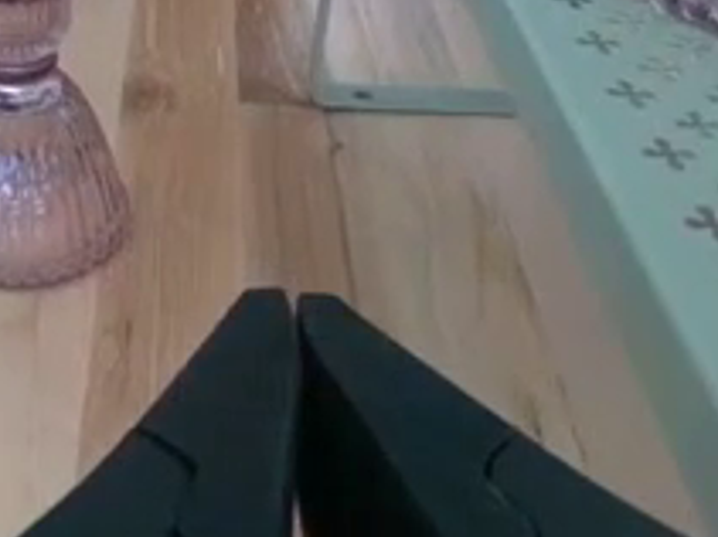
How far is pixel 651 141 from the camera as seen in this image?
17.0 centimetres

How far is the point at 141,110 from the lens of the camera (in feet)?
1.296

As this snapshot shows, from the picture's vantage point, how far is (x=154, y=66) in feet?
1.373

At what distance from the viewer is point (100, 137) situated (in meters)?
0.331

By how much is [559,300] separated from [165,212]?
0.409 ft

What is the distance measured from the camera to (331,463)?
0.087 meters

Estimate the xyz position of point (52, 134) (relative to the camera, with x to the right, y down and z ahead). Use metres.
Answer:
(-0.089, -0.039, 0.312)

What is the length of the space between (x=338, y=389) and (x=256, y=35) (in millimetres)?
379

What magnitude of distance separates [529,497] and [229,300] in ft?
0.864

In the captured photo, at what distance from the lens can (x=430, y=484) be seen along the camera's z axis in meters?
0.071

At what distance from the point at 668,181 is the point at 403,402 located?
0.300 ft

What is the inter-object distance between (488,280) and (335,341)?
0.861 feet

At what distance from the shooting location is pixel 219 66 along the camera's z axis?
42.5cm

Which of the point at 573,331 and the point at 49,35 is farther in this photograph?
the point at 573,331

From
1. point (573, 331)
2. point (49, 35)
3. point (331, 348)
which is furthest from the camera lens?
point (573, 331)

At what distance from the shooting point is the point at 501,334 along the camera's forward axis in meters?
0.335

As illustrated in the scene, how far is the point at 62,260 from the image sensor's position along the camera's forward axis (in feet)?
1.048

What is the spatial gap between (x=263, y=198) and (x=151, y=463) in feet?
0.978

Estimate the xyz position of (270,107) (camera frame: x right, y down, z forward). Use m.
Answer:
(-0.033, -0.060, 0.409)

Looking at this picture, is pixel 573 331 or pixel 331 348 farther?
pixel 573 331

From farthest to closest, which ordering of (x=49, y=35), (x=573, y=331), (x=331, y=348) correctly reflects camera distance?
(x=573, y=331) → (x=49, y=35) → (x=331, y=348)

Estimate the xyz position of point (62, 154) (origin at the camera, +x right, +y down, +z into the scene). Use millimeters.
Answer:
(-87, -33, 316)
